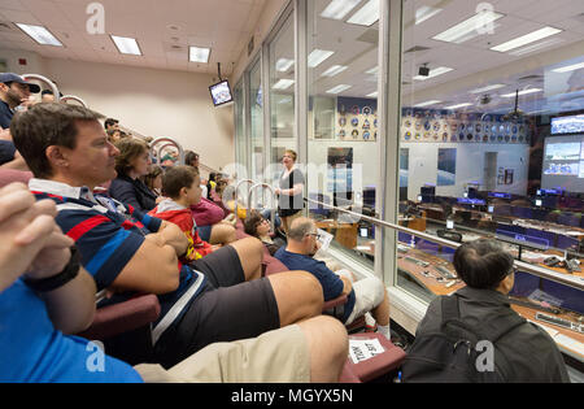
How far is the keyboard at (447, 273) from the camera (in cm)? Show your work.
Endpoints: (435, 267), (456, 278)
Real size: about 24.3 cm
Apparent size = sqrt((456 - 435)^2 + (278 - 267)^2) = 24 px
Focal length: about 280 px
Distance = focal length * real size / apparent size = 280 * 24.3 / 24 = 283.5 cm
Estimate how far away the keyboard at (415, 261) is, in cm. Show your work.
Endpoints: (404, 257), (428, 265)
Real size: about 28.3 cm
Apparent size = sqrt((428 - 404)^2 + (265 - 257)^2) = 25 px
Distance = focal length * real size / apparent size = 280 * 28.3 / 25 = 317.0 cm
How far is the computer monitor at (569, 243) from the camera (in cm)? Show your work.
Endpoints: (556, 240), (580, 242)
Real size: about 24.2 cm
Apparent size = sqrt((580 - 556)^2 + (242 - 240)^2) = 24 px
Distance = focal length * real size / apparent size = 280 * 24.2 / 24 = 282.3 cm
